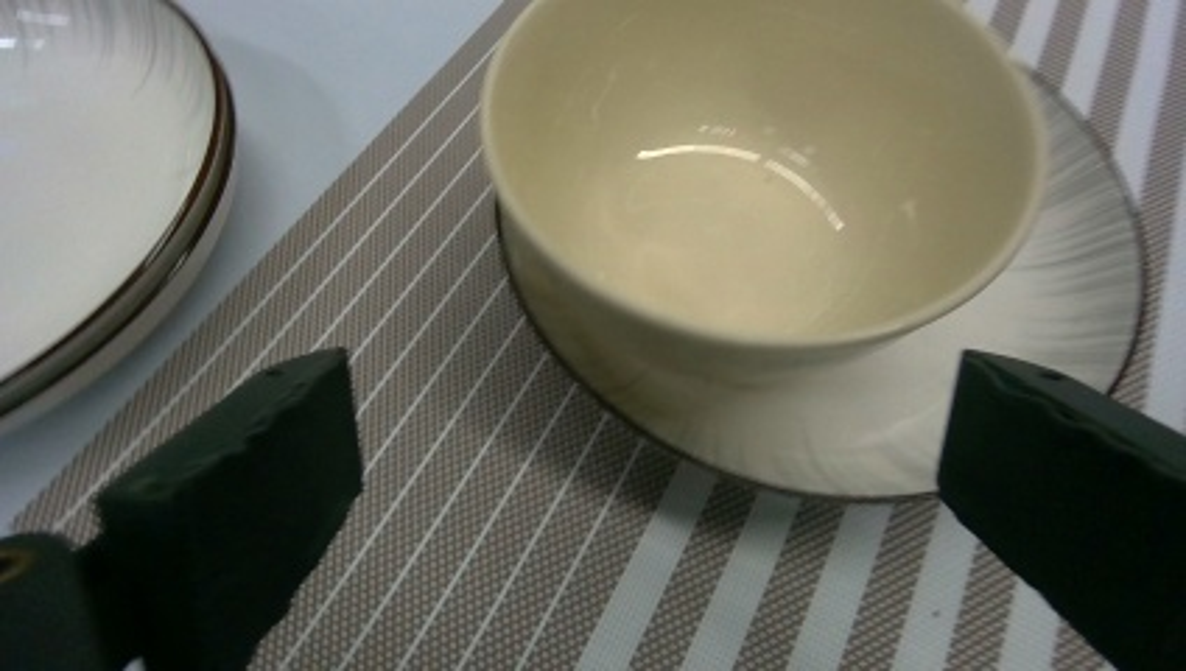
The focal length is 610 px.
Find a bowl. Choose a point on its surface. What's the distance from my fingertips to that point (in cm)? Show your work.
Where the fingertips would meet: at (639, 369), depth ~ 11.2 cm
Bowl: at (767, 157), depth ~ 19.7 cm
Ahead = object depth - fingertip depth = 19.7 - 11.2 = 8.5 cm
Right of the fingertips ~ 4.9 cm
Down from the fingertips ~ -6.4 cm
Distance = sqrt(ahead**2 + right**2 + down**2) = sqrt(8.5**2 + 4.9**2 + (-6.4)**2) = 11.7 cm
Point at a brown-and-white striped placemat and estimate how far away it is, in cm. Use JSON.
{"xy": [546, 549], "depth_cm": 16.1}
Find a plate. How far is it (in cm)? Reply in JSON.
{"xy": [834, 431], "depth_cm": 16.5}
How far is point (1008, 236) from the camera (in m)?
0.118
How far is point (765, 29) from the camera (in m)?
0.174
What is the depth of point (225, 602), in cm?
6.1
